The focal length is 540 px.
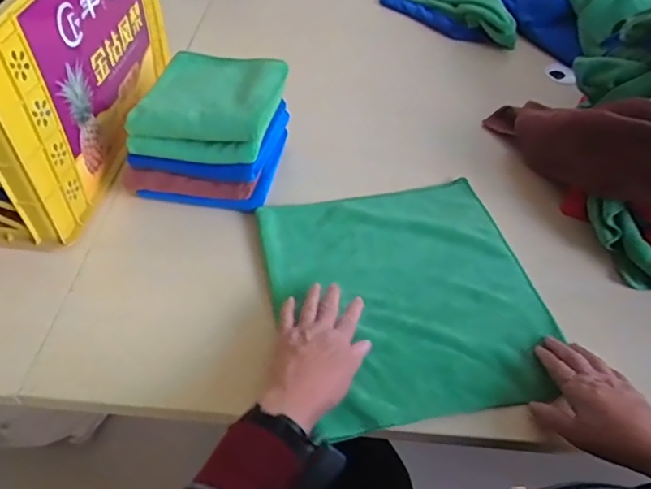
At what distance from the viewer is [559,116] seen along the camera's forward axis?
31.48 inches

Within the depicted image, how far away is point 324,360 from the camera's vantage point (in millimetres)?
499

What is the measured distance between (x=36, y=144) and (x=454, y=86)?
817mm

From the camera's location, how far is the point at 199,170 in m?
0.70

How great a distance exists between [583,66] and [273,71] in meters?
0.52

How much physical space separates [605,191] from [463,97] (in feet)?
1.51

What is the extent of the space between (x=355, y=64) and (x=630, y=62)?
0.53m

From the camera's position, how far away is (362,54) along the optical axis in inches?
45.98

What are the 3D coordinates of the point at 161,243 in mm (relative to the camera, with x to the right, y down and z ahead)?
(-212, -2, 697)

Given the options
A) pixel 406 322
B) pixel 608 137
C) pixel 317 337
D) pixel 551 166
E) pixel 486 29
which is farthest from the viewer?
pixel 486 29

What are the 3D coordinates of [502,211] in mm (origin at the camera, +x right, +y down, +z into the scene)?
(273, -51, 831)

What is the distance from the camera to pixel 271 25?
1282mm

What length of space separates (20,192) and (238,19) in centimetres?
85.0

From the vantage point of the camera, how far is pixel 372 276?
2.198ft

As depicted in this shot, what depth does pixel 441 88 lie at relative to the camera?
1.12m

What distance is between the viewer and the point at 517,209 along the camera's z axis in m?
0.83

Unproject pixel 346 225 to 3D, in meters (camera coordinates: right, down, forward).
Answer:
(0.028, -0.026, 0.731)

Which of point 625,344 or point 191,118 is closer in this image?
point 191,118

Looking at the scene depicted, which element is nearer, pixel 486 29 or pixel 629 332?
pixel 629 332

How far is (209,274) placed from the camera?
0.67 m

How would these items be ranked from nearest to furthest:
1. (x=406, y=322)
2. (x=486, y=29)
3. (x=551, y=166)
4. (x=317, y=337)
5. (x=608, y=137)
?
(x=317, y=337) < (x=406, y=322) < (x=608, y=137) < (x=551, y=166) < (x=486, y=29)

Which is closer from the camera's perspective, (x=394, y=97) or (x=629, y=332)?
(x=629, y=332)

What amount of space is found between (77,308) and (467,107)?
0.85 m
